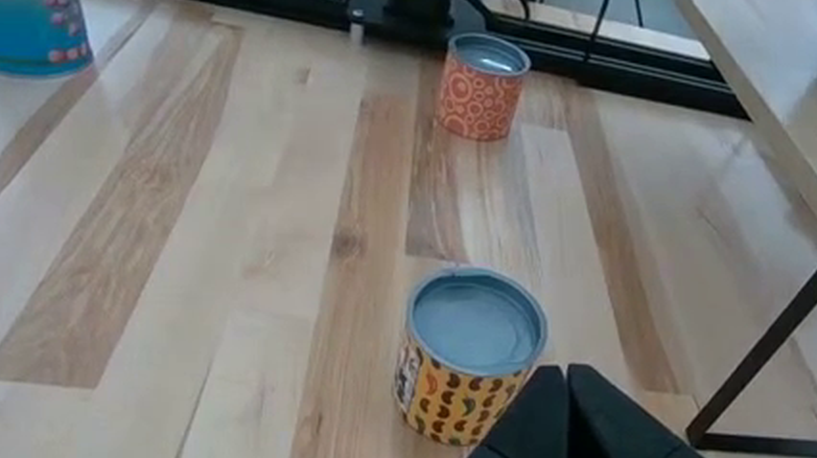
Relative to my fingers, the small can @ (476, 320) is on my left.
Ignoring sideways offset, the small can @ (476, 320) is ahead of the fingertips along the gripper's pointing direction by 6.7 in.
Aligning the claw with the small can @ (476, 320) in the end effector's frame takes 0.9 in to the left and 2.3 in down.
